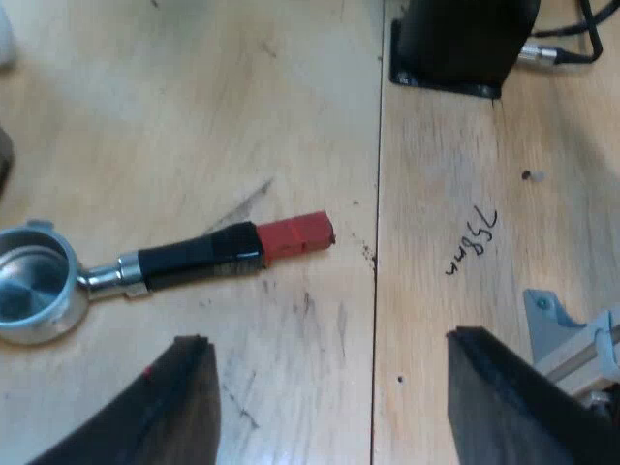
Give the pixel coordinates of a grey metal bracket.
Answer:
(567,334)

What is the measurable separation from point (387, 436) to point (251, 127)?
0.241 m

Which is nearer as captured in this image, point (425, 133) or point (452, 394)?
point (452, 394)

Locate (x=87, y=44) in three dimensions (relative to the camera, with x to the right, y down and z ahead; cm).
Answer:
(-18.0, -15.9, 46.3)

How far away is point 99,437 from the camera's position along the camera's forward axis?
0.265 feet

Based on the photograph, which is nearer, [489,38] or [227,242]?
[227,242]

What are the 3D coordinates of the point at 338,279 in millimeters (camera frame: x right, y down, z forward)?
(13, 21, 381)

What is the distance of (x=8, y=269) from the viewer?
0.328 metres

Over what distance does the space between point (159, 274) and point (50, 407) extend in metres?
0.090

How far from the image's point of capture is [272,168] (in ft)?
1.385

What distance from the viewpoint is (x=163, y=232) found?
381 millimetres

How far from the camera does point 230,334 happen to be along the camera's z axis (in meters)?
0.350

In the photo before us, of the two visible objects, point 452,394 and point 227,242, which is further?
point 227,242

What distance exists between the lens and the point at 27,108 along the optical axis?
1.382ft

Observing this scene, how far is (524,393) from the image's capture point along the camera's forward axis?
0.291 ft

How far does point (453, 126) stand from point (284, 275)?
198 mm

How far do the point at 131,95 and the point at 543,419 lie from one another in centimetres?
42.1

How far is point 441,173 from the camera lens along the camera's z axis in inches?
17.42
